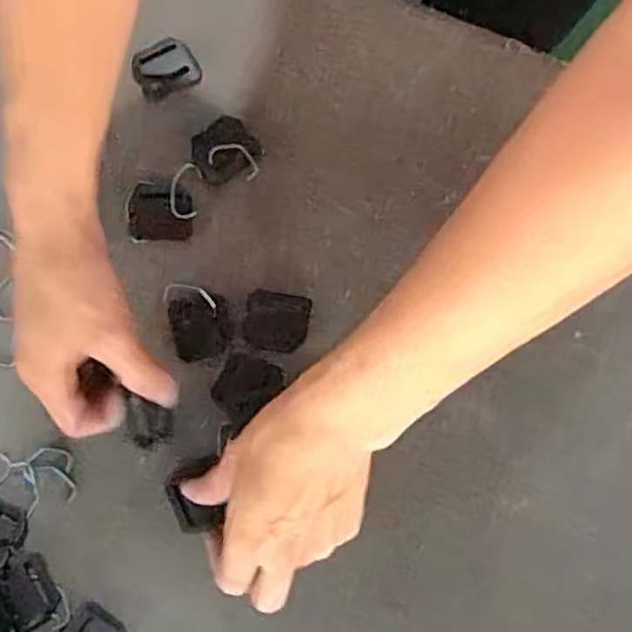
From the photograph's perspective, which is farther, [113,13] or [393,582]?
[393,582]

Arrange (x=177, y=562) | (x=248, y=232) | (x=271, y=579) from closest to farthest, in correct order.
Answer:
(x=271, y=579), (x=177, y=562), (x=248, y=232)

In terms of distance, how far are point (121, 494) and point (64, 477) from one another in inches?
1.35

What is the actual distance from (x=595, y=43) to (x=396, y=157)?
20.4 centimetres

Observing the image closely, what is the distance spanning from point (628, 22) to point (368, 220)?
214 millimetres

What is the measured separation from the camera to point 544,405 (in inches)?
15.09

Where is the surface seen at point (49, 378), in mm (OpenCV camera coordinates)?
(-128, 30, 323)

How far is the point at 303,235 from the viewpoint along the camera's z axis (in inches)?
16.77

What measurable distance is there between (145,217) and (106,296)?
0.394ft

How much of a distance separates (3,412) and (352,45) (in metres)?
0.32

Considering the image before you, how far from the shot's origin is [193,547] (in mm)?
384

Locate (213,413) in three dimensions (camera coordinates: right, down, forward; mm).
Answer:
(-60, 57, 399)

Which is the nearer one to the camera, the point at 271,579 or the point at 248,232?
the point at 271,579

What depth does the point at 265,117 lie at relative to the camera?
0.44 m

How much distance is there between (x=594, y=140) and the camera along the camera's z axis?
229 millimetres

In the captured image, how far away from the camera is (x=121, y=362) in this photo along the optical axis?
1.065ft

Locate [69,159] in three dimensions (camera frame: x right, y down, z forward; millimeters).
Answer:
(-106, -67, 295)

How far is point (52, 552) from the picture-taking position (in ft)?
1.25

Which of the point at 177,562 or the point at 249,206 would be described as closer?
the point at 177,562

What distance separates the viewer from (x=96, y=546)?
0.38 m

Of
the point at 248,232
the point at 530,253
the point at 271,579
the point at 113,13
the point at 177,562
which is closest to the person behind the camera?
the point at 530,253

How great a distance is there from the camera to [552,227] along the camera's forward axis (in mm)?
238

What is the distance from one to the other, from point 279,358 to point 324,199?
10.3 cm
